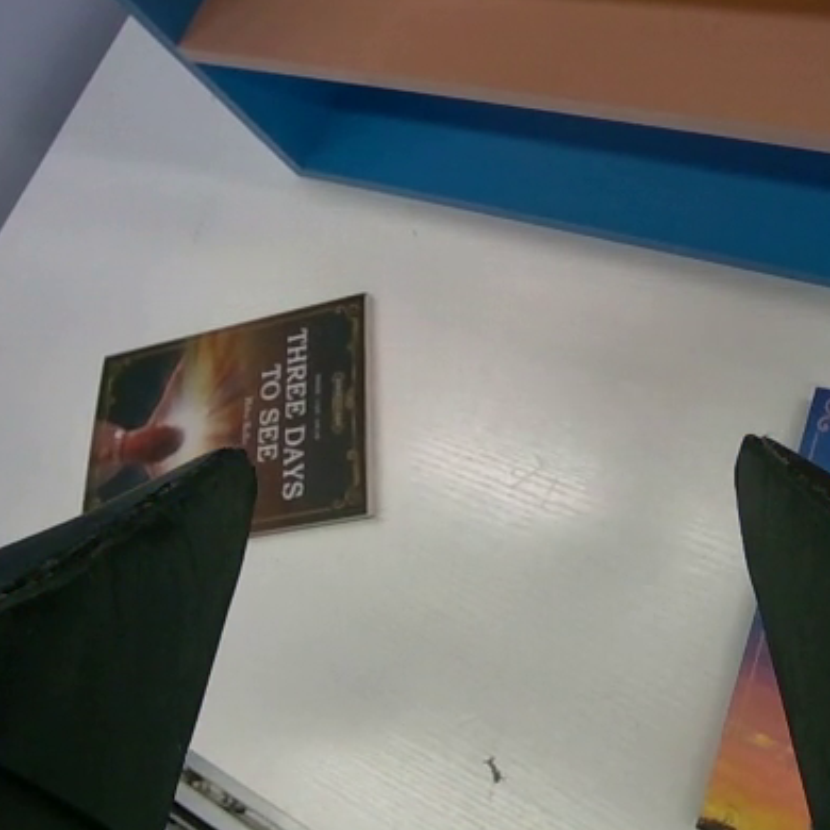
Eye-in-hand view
* **TCP advance needed to reach the sunset book at (273, 388):** 24.3 cm
* **the sunset book at (273, 388) horizontal offset from tool tip:** 15.0 cm to the left
